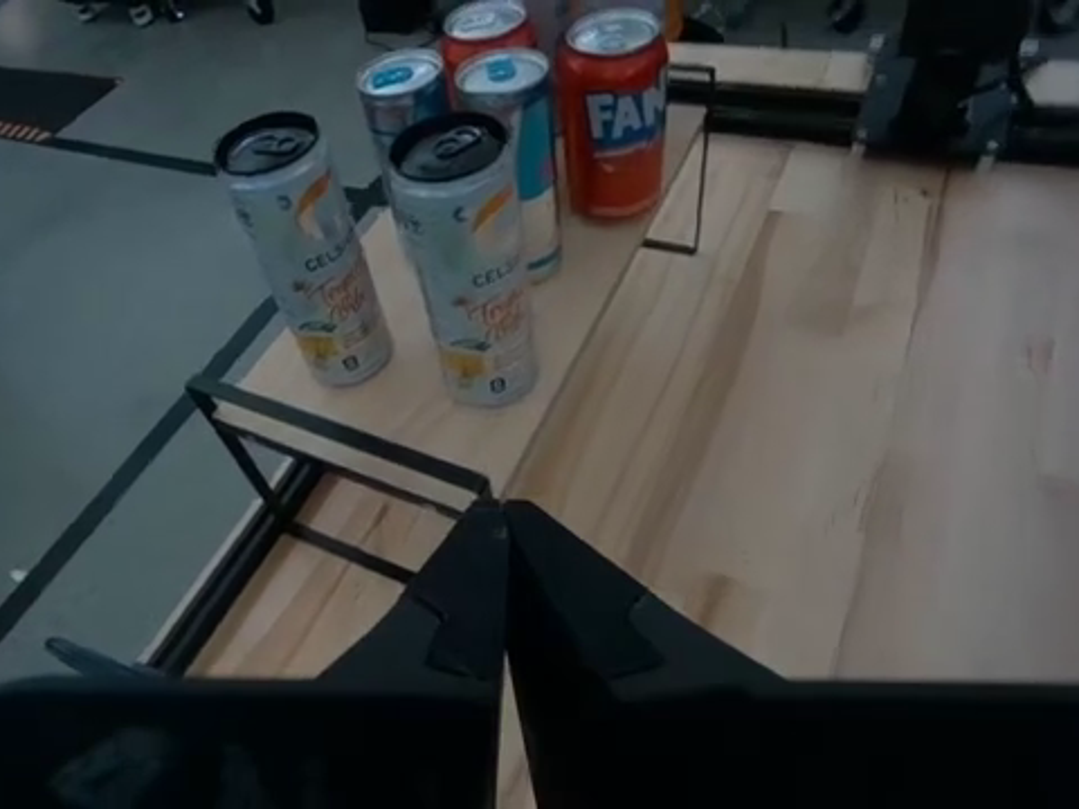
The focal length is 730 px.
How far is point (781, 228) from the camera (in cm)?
68.4
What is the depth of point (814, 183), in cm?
71.3
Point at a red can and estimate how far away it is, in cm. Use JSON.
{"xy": [612, 48], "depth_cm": 41.9}
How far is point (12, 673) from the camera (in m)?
1.469
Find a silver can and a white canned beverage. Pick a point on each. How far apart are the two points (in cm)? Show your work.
Silver can: pixel (399, 79), depth ≈ 41.7 cm
White canned beverage: pixel (273, 160), depth ≈ 34.8 cm
Difference in the image plane ≈ 9.0 cm
Depth difference = 41.7 − 34.8 = 6.9 cm
Distance = √(difference in the image plane² + depth difference²) = √(9.0² + 6.9²) = 11.3 cm
